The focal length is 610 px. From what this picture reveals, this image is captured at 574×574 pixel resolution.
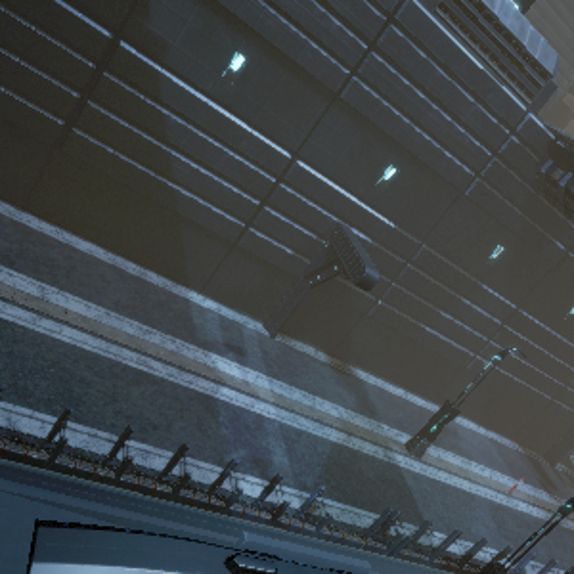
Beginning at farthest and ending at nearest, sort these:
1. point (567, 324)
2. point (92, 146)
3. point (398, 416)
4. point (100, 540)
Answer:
point (567, 324) > point (398, 416) > point (92, 146) > point (100, 540)

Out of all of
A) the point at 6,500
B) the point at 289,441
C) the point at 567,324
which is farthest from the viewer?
the point at 567,324

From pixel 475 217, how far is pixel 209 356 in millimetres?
11405

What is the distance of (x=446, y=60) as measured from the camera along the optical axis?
1983 cm

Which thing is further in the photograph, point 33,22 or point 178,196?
point 178,196

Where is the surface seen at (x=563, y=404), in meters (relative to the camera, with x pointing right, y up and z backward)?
(14.18, -6.05, -29.17)

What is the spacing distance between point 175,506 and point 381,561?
236 inches

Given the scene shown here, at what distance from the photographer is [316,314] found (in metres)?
24.0

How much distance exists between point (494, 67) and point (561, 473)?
2136 centimetres

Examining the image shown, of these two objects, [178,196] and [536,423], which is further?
[536,423]

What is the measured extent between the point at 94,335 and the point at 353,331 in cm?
1096

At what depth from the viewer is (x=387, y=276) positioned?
77.9 feet

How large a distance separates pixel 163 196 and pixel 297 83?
5.51 meters

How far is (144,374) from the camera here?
54.8 ft

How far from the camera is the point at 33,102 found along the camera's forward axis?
1894 cm

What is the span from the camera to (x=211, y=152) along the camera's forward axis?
20132 mm

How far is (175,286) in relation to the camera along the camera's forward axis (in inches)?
867

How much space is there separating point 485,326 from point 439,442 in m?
5.47

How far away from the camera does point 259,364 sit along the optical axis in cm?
2081

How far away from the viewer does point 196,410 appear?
16.6 meters

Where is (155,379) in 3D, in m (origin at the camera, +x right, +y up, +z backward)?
(-3.33, -2.53, -16.77)

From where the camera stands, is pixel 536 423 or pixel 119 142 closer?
pixel 119 142

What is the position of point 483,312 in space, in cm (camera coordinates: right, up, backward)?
(846, -115, -2523)
